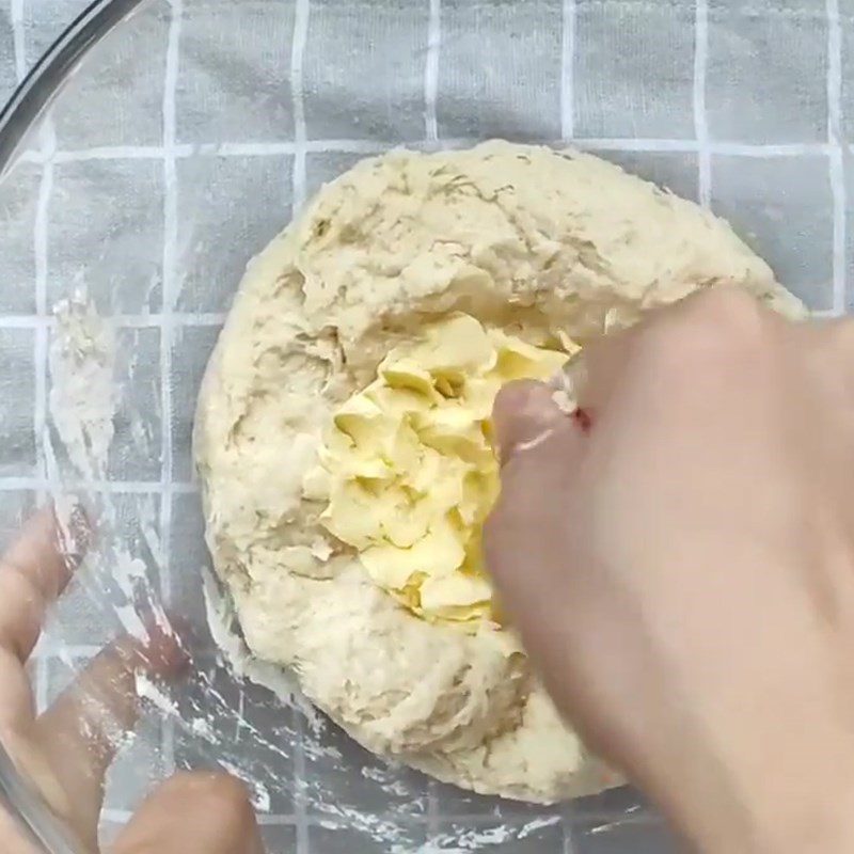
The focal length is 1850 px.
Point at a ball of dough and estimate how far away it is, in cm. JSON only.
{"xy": [334, 345], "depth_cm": 56.0}
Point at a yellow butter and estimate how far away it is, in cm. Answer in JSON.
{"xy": [427, 463], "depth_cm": 56.1}
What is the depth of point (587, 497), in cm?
42.1
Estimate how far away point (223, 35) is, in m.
0.55
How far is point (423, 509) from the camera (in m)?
0.56
